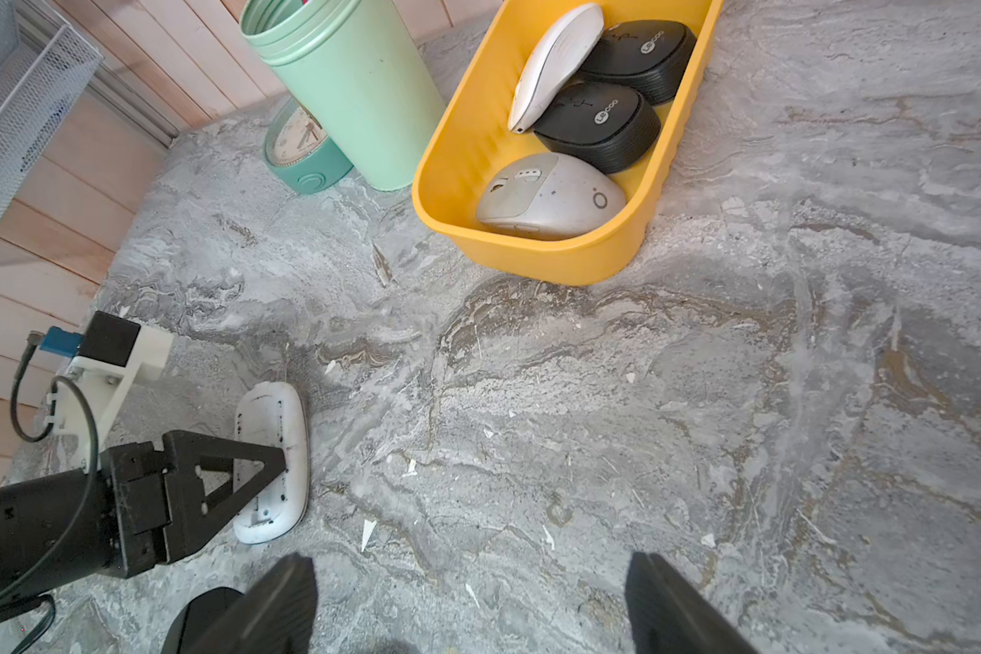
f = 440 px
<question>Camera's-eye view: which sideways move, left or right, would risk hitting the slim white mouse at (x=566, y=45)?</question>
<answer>Right.</answer>
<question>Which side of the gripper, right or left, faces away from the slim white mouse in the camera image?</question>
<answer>Left.</answer>
